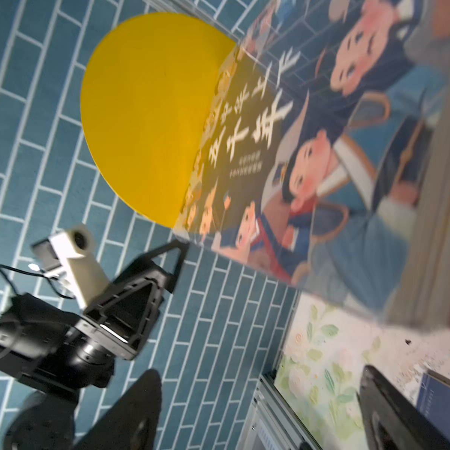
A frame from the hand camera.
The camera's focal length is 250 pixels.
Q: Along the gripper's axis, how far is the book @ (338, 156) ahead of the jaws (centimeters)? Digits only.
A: 2.6
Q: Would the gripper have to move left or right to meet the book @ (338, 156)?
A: right
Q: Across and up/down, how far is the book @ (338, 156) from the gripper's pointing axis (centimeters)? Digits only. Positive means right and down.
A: (2.9, -7.1)
